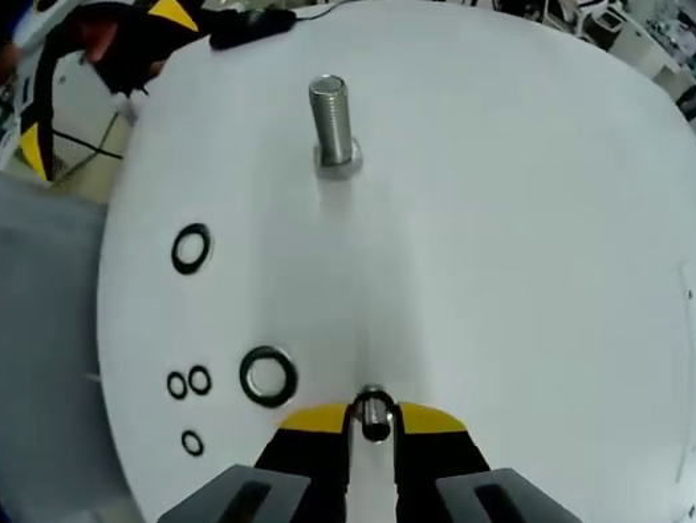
(1) Given the large bolt at (333,122) and the spot at pixel (488,231), return the one closer to the camera. Reply in plain English.
Solution: Should be the large bolt at (333,122).
(2) How far is the large bolt at (333,122) located from the spot at pixel (465,186)? Reply in plain English.
Solution: Just about 9.5 cm.
(3) More than 20 cm between the camera and the spot at pixel (394,259)? Answer yes or no.
Solution: No
